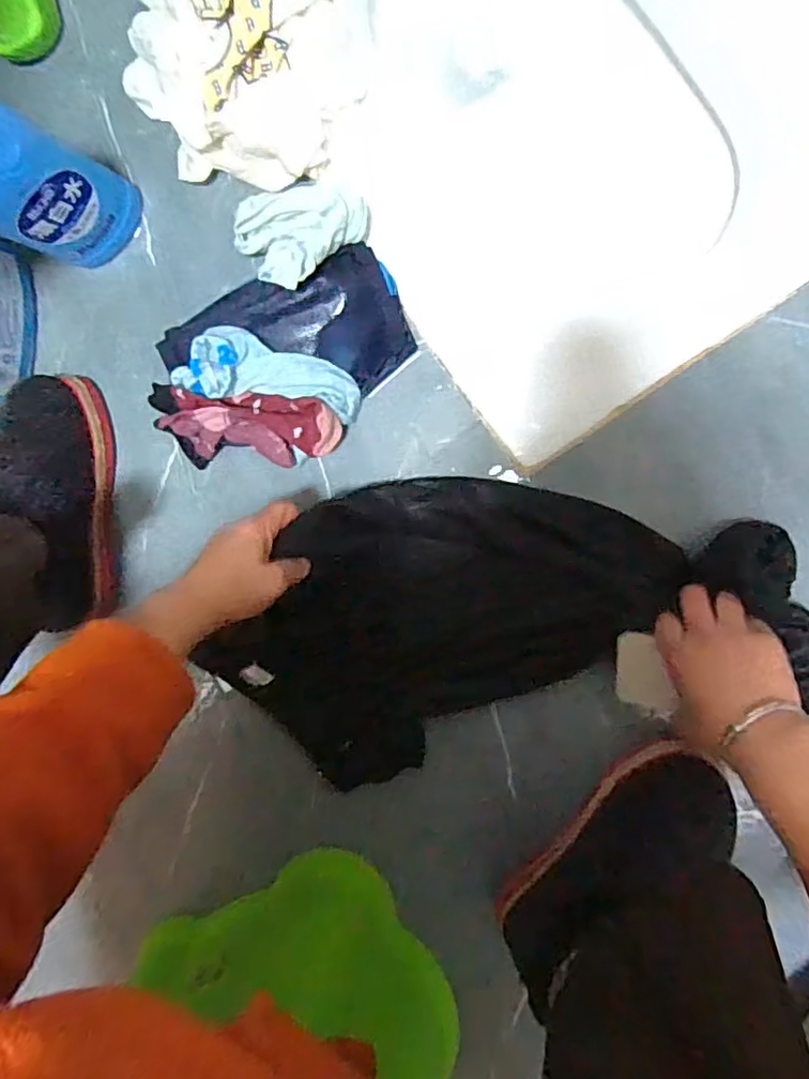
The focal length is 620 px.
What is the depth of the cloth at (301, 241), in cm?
52.8
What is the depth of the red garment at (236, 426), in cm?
55.0
